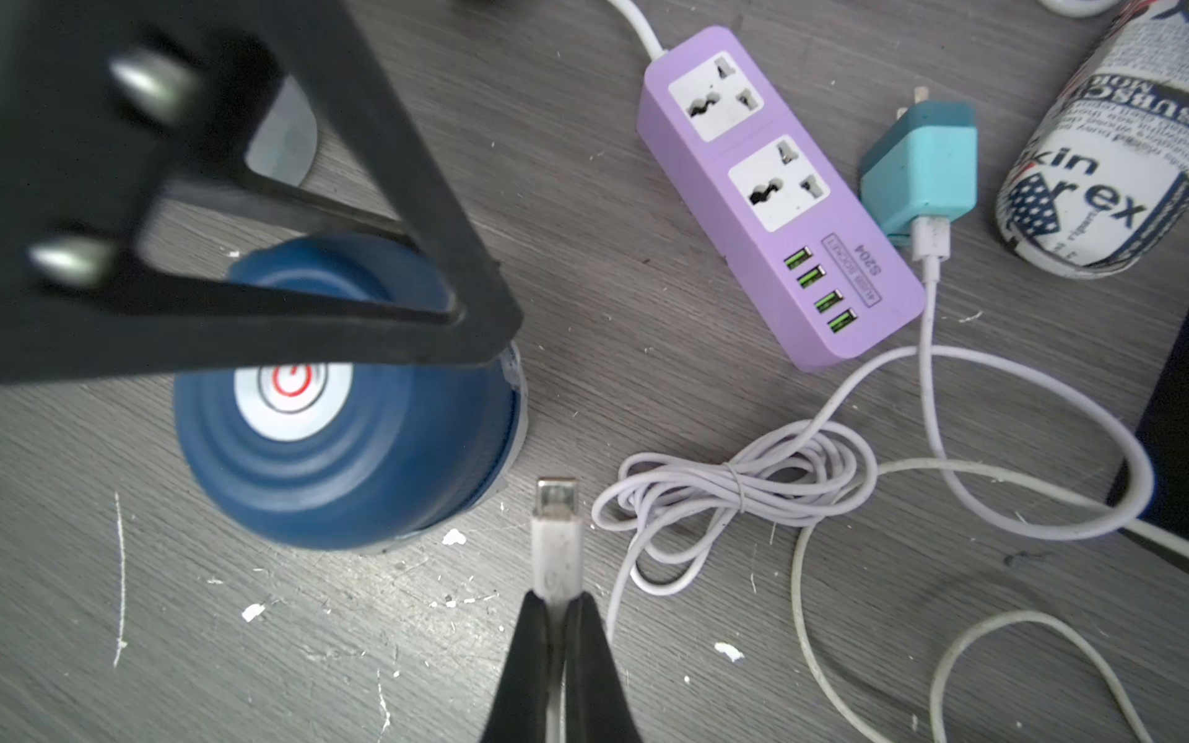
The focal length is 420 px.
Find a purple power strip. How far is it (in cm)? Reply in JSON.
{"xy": [831, 287], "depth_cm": 17.5}
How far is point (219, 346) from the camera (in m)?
0.06
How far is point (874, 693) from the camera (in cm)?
18.1
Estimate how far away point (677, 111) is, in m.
0.19
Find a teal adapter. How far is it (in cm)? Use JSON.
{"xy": [918, 171], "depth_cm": 16.9}
